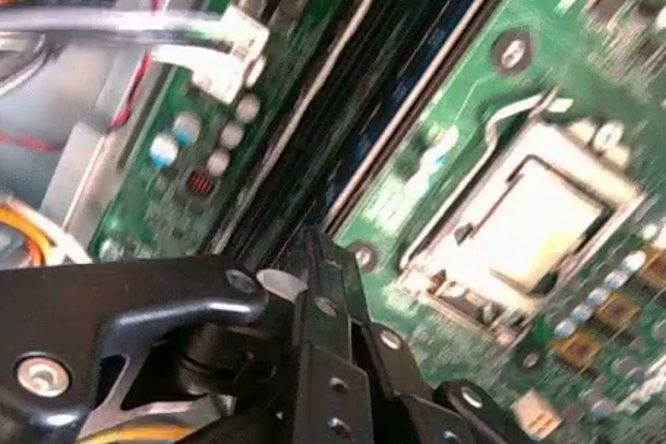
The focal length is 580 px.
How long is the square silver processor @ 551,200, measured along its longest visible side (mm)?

67 millimeters

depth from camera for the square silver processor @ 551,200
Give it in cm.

17.9 centimeters

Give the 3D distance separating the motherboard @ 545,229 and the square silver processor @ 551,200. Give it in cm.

1.0 centimeters

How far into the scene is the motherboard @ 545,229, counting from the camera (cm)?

18.3 centimeters

